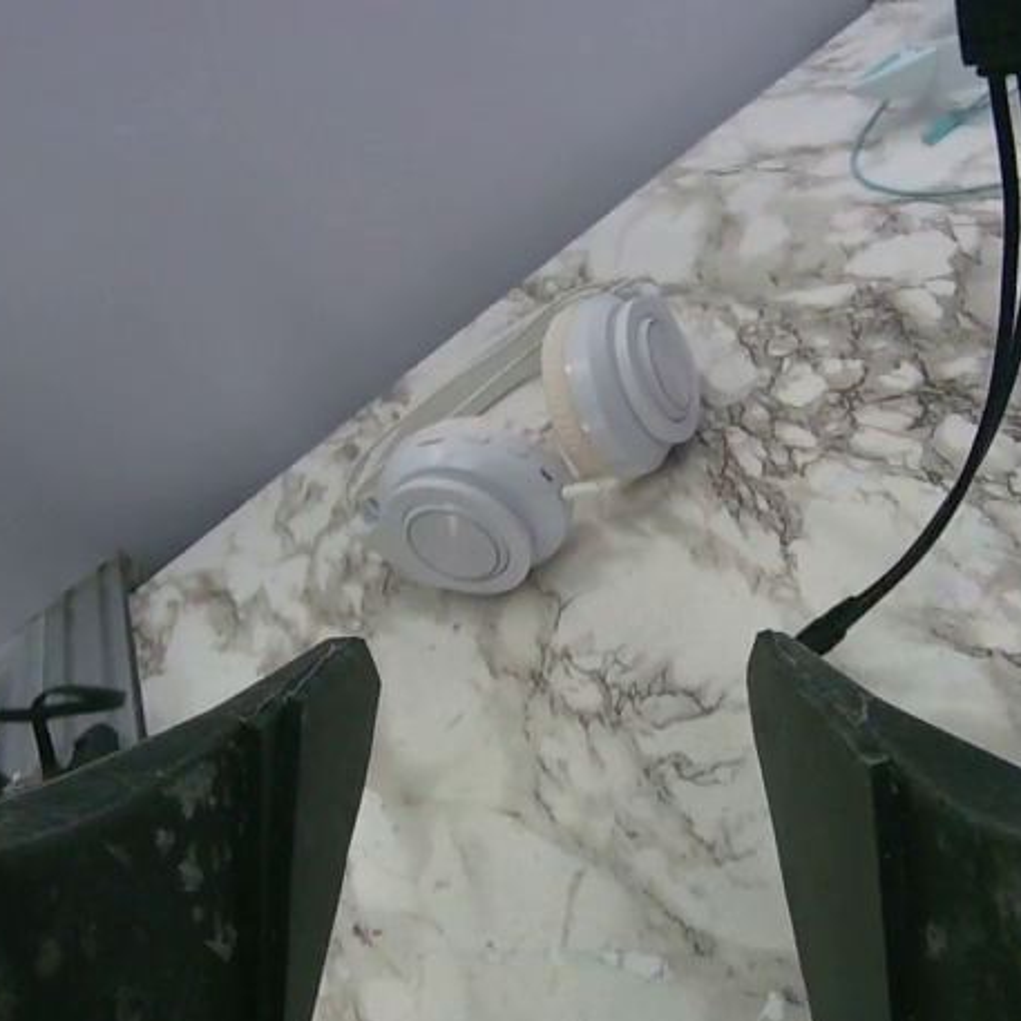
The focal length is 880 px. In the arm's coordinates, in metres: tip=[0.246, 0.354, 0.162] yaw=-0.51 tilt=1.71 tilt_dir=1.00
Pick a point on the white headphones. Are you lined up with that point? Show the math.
White headphones: at (468, 508)
Where the gripper would land, going straight down: (803, 984)
Gap right in the image ≈ -0.088 m
Gap up in the image ≈ 0.180 m
Image right, in the arm's axes = (cos(yaw), sin(yaw)) = (cos(-0.51), sin(-0.51)) = (0.873, -0.488)
Image up, in the arm's axes = (-sin(yaw), cos(yaw)) = (0.488, 0.873)
Move = gap right · image right + gap up · image up = -0.088 · (0.873, -0.488) + 0.180 · (0.488, 0.873) = (0.011, 0.200) m
Target = tip + move = (0.246, 0.354) + (0.011, 0.200) = (0.257, 0.554) m
Distance to move = √(0.011² + 0.200²) = 0.200 m
Lined up (within 0.02 m)? 0.200 ≥ 0.02, so no
